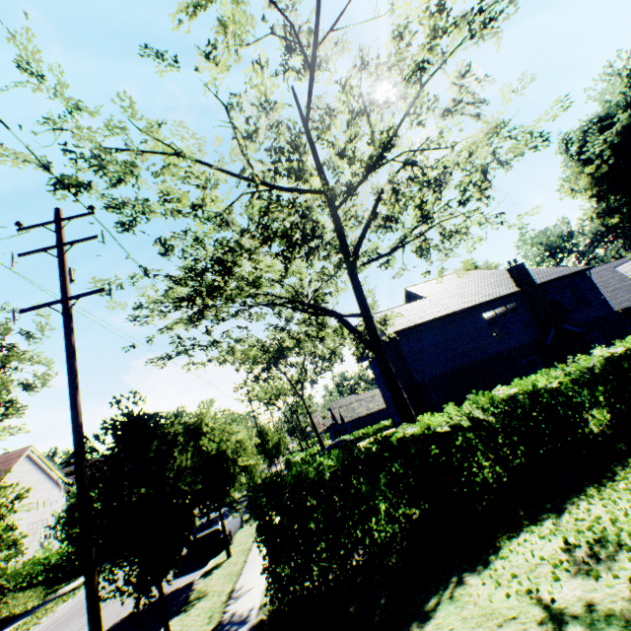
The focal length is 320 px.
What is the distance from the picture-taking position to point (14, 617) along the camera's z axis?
17859 mm

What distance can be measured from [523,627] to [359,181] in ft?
33.2

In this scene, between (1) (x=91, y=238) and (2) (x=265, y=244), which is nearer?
(1) (x=91, y=238)

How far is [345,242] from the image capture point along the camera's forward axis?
10.4 m

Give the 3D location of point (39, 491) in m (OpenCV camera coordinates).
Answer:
(-30.54, 19.51, 34.97)

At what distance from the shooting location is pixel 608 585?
4.55 metres

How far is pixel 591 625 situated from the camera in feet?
13.6

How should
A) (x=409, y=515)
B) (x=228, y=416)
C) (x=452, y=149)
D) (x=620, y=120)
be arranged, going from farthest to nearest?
(x=620, y=120), (x=228, y=416), (x=452, y=149), (x=409, y=515)

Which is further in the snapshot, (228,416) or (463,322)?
(463,322)

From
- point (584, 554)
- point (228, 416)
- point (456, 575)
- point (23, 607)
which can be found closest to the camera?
point (584, 554)

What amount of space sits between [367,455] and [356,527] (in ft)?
5.71

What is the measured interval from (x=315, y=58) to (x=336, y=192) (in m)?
2.84

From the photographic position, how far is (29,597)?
20.8m

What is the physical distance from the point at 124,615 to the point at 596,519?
1626cm

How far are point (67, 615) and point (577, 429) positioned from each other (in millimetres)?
23169

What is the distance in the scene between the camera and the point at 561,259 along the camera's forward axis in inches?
2724

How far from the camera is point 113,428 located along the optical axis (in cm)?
886

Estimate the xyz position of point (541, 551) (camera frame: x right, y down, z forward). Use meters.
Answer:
(4.23, 4.41, 5.89)

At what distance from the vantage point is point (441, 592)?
6176 mm

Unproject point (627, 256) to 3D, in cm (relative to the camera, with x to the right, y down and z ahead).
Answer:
(6590, -1239, 6662)

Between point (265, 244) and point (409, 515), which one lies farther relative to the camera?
point (265, 244)

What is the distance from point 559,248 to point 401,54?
75.3m

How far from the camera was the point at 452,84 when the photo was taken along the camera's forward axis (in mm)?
9648
